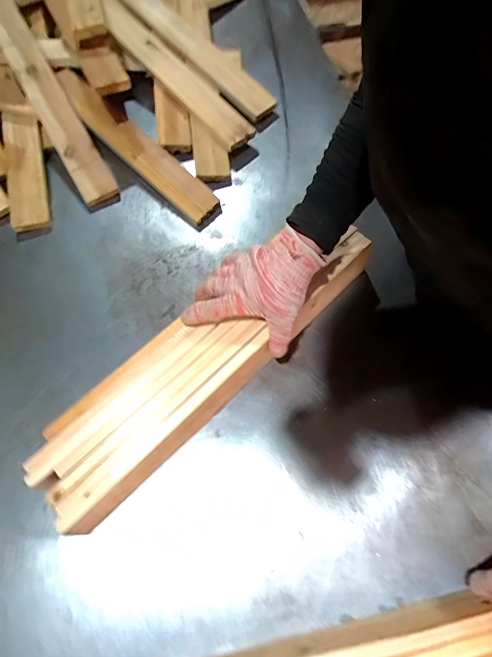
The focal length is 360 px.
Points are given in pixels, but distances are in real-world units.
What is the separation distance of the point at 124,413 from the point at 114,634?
0.734 feet

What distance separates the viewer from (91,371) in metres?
0.503

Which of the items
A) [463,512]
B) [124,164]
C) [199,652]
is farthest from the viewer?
[124,164]

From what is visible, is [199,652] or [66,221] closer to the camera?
[199,652]

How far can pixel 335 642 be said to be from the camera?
0.330m

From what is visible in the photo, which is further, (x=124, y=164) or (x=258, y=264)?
(x=124, y=164)

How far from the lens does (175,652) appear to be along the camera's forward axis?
1.197ft

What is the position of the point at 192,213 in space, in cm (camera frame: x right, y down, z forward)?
(-8.9, -18.9, 59.6)

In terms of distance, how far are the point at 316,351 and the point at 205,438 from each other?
0.606 feet

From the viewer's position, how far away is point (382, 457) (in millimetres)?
436

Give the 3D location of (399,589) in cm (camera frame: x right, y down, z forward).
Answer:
(16.0, 27.1, 37.6)

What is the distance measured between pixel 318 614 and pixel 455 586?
0.144 meters

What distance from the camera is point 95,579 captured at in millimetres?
399

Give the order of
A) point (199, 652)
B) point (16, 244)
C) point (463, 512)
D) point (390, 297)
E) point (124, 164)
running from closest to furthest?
point (199, 652), point (463, 512), point (390, 297), point (16, 244), point (124, 164)

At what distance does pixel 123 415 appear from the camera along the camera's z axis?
0.414m

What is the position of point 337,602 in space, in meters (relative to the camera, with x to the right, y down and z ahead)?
(0.095, 0.283, 0.374)

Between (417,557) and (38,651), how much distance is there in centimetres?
40.8

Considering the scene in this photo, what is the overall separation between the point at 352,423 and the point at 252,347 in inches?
6.25

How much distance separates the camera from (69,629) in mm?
381

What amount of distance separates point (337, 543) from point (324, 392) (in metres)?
0.169

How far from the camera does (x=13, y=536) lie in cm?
42.2

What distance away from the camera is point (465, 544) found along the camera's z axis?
392 millimetres

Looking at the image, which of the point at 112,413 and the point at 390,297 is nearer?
the point at 112,413
